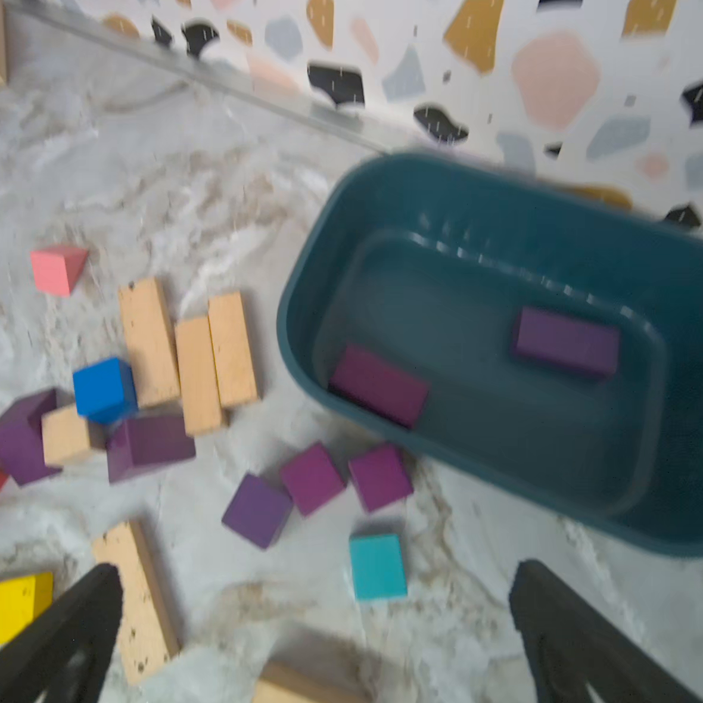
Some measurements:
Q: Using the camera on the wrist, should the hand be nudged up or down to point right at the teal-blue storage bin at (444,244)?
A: Camera frame says up.
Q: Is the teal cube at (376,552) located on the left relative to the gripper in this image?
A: no
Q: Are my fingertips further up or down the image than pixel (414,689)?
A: The fingertips are further up in the image.
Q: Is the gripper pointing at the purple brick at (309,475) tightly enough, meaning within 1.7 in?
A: no
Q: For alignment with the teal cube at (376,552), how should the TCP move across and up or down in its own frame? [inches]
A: To line the gripper up with the teal cube at (376,552) in its own frame, it should move 1.2 in to the right and 4.2 in down.
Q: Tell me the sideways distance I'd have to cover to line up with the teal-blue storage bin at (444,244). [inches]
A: From here, 3.5 in to the right.
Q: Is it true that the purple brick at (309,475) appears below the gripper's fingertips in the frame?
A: No.
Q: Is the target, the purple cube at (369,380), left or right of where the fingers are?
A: Going by the photo, right.
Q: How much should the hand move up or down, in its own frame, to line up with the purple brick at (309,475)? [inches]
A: Shift 2.8 in down.
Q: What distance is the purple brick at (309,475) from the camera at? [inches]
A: I'd estimate 8.9 in.
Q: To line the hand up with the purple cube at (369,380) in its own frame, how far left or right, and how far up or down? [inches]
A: Go 1.2 in to the right and 1.5 in down.
